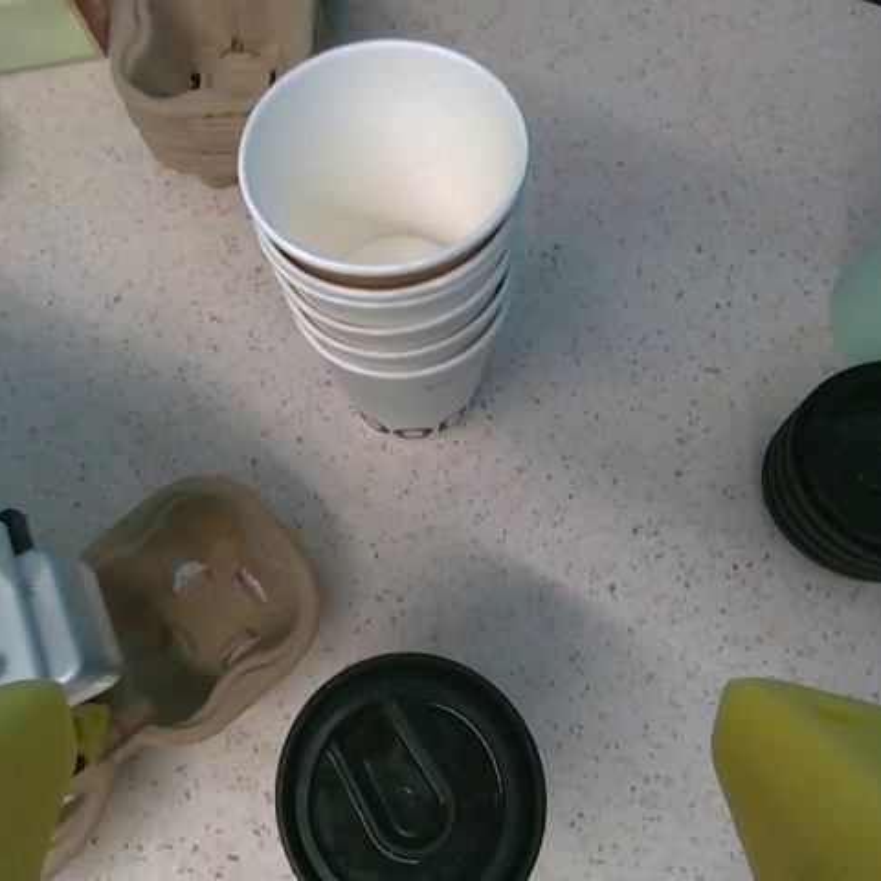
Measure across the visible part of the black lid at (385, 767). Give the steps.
True size ~ 8.4 cm
Edge pixels: (279, 767), (540, 767)
Apparent size = 540 - 279 = 261 px
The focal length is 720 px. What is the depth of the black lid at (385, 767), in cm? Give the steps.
Distance = focal length * true size / apparent size = 720 * 8.4 / 261 = 23.2 cm
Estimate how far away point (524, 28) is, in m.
0.464
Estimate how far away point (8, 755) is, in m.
0.079
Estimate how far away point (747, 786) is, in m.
0.086
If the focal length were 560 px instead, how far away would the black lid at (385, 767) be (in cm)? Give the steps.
Distance = focal length * true size / apparent size = 560 * 8.4 / 261 = 18.0 cm
